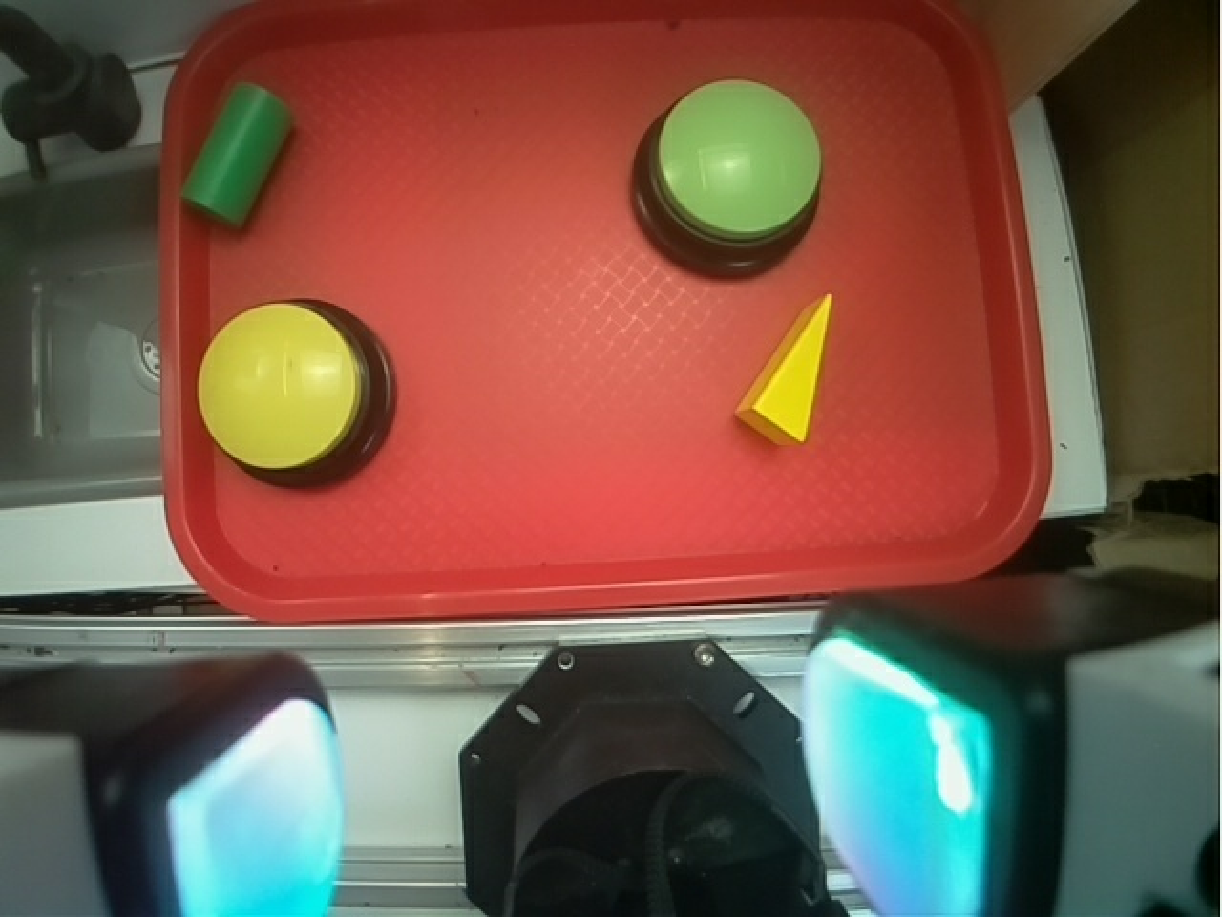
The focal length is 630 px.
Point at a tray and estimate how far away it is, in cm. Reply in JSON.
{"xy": [575, 516], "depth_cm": 29.3}
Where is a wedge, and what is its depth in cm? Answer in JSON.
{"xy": [789, 373], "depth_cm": 26.7}
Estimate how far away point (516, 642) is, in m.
0.284
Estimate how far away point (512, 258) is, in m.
0.297
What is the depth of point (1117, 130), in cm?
28.0
